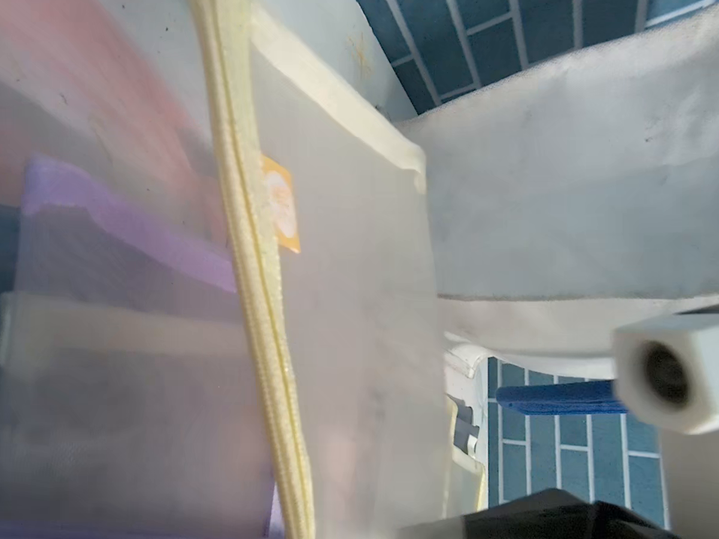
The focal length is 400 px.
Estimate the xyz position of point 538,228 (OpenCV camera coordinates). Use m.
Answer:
(0.107, -0.021, 0.270)

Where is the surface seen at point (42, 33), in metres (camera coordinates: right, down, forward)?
(-0.091, -0.063, 0.114)

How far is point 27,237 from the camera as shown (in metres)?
0.097

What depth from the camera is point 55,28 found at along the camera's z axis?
118mm

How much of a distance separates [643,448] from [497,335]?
47.8cm

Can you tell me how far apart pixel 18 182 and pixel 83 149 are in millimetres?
23

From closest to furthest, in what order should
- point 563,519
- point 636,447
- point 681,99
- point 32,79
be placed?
point 32,79 → point 563,519 → point 681,99 → point 636,447

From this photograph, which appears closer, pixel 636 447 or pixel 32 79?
pixel 32 79

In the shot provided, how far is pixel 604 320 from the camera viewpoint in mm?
257

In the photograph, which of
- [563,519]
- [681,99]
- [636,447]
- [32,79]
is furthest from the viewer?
[636,447]

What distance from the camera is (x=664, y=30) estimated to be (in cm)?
25.9

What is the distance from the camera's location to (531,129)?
0.284 m

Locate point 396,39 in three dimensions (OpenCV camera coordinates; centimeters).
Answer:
(2.8, -18.5, 39.1)

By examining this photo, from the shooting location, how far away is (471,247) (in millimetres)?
280

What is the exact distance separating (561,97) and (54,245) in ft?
0.924

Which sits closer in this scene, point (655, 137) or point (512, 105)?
point (655, 137)

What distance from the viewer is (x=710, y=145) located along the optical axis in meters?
0.248

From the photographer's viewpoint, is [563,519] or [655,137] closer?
[563,519]

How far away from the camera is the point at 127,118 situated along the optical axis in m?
0.135

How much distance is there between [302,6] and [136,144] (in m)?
0.159

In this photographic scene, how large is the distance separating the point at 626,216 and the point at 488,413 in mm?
534

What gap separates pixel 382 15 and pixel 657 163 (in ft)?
0.765

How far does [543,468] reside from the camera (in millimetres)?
655
